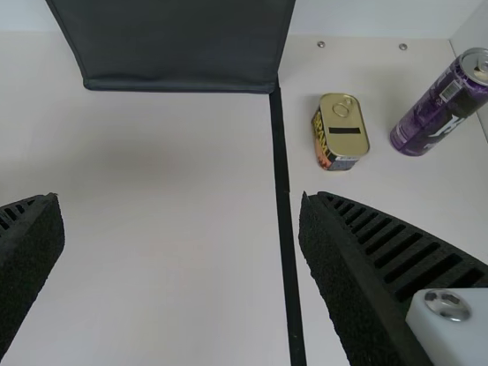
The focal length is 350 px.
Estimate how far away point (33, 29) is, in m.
0.598
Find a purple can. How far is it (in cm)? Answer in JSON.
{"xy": [439, 106], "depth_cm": 40.7}
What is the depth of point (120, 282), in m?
0.422
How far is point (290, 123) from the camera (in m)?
0.525
